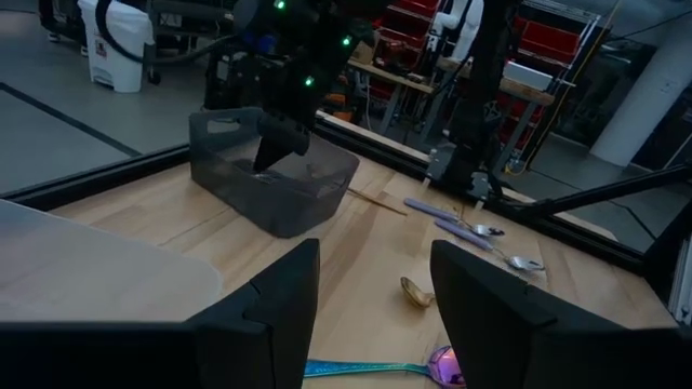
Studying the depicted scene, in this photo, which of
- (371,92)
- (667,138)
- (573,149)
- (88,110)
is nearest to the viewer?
(88,110)

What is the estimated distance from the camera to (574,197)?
580 mm

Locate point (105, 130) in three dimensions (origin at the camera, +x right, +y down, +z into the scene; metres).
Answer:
(-1.551, -0.435, 2.215)

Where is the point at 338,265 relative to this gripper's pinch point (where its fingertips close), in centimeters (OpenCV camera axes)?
(-2.1, 5.5, 27.6)

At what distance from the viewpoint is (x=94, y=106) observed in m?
2.45

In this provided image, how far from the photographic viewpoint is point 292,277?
77 millimetres

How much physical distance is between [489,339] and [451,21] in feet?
9.35

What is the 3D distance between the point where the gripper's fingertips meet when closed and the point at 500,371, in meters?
0.05

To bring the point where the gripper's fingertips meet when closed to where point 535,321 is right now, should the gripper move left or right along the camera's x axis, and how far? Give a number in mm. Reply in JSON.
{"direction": "right", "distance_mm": 22}

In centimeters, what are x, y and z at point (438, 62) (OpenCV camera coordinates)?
(67.3, -101.9, 261.1)

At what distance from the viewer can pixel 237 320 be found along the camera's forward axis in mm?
59

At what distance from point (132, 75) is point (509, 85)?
2844 millimetres

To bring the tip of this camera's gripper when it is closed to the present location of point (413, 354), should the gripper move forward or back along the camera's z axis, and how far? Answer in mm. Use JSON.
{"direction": "forward", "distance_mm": 200}

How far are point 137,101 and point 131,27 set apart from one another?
546 mm

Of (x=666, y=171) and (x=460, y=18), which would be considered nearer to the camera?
(x=666, y=171)

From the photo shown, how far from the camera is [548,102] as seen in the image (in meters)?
2.04

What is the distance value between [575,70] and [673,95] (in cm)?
129.3

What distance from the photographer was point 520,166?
329.6cm

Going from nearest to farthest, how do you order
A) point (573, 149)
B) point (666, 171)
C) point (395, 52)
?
point (666, 171) < point (395, 52) < point (573, 149)

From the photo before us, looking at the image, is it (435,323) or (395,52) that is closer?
(435,323)

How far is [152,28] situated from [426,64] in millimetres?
2216

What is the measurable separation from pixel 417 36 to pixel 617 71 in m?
2.34

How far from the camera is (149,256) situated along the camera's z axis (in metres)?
0.23

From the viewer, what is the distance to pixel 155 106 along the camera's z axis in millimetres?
2757

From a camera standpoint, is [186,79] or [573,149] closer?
[186,79]

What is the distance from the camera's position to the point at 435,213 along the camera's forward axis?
56.8 cm

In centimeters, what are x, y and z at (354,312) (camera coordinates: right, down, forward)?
(0.5, 10.8, 33.0)
